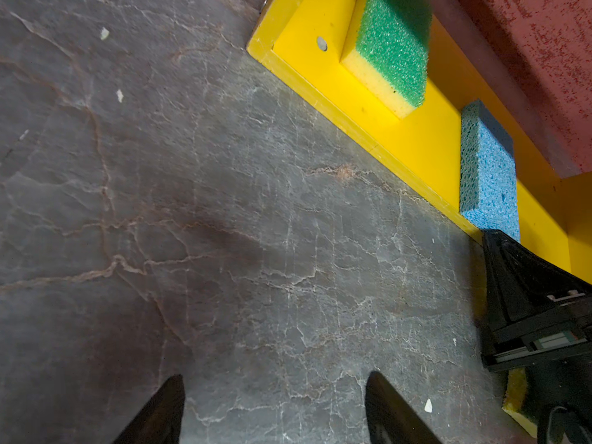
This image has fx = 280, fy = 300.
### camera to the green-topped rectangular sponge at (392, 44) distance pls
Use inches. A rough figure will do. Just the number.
8

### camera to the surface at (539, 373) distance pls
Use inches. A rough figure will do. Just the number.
8

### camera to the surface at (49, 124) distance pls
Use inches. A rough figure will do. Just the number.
4

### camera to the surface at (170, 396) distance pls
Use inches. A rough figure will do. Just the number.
3

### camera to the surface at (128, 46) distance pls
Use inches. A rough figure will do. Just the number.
5

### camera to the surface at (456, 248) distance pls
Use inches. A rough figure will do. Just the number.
11

